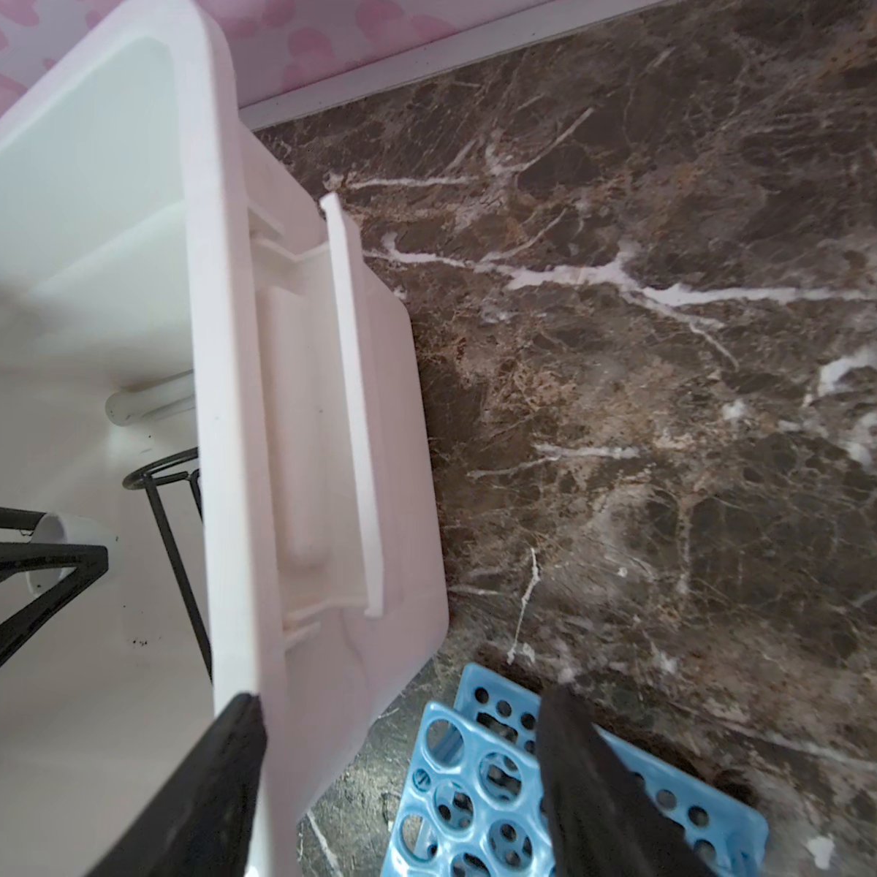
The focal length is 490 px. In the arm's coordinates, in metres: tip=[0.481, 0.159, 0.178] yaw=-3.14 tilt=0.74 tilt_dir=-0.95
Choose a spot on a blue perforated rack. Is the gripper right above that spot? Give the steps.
Blue perforated rack: at (471, 824)
Where the gripper would land: (550, 588)
Error right in the picture ≈ -0.022 m
Error up in the picture ≈ -0.078 m
Picture right, in the arm's axes = (cos(yaw), sin(yaw)) = (cos(-3.14), sin(-3.14)) = (-1.000, -0.002)
Picture up, in the arm's axes = (-sin(yaw), cos(yaw)) = (0.002, -1.000)
Move = error right × picture right + error up × picture up = -0.022 × (-1.000, -0.002) + (-0.078) × (0.002, -1.000) = (0.022, 0.078) m
Target = tip + move = (0.481, 0.159) + (0.022, 0.078) = (0.503, 0.237) m
Distance to move = √(0.022² + 0.078²) = 0.081 m
Lined up (within 0.02 m)? 0.081 ≥ 0.02, so no
